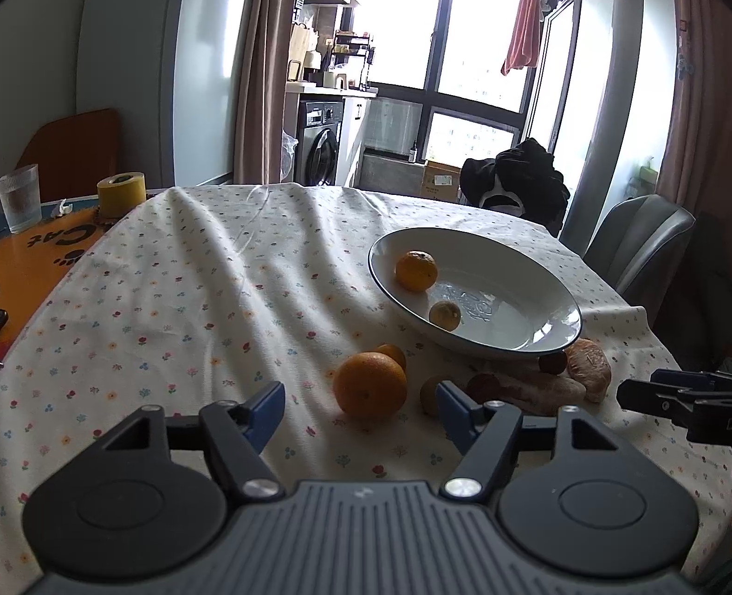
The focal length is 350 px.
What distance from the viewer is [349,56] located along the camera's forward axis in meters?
2.362

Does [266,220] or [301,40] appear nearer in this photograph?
[266,220]

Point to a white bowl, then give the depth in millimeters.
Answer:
(542, 292), 331 millimeters

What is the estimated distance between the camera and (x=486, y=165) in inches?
50.42

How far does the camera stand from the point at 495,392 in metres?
0.223

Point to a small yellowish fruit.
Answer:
(445,314)

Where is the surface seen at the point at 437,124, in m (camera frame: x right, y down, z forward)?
(0.613, -1.479, 2.647)

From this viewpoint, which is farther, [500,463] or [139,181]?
[139,181]

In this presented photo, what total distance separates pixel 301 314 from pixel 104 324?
17.2 centimetres

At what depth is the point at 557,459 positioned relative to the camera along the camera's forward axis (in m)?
0.062

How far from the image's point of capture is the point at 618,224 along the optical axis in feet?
3.431

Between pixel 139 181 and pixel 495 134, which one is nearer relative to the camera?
pixel 139 181

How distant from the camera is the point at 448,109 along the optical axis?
2502 millimetres

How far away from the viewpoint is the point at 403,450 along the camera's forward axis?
0.189 metres

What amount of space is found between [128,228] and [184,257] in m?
0.113

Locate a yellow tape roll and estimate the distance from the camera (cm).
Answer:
[121, 193], 39.4 cm

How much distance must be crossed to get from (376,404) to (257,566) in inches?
6.16

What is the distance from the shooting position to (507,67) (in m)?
1.764

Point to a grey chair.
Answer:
[640,246]

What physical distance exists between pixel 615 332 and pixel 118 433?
451 millimetres

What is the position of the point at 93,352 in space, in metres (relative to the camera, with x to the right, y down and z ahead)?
(-0.209, 0.041, 0.201)
